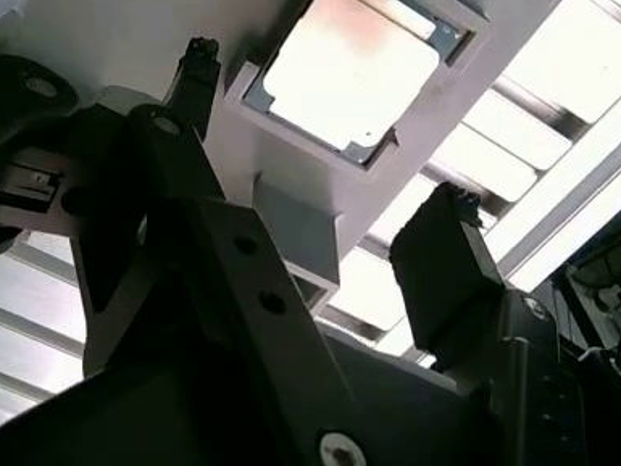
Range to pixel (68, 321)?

approx. 11.0 in

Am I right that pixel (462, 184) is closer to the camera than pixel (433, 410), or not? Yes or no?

no

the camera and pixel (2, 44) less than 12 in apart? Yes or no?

yes

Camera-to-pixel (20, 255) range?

approx. 10.2 in

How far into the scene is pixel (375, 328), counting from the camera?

approx. 11.4 in

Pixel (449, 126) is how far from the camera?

approx. 8.7 in

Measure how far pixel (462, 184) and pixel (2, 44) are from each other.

approx. 6.7 in

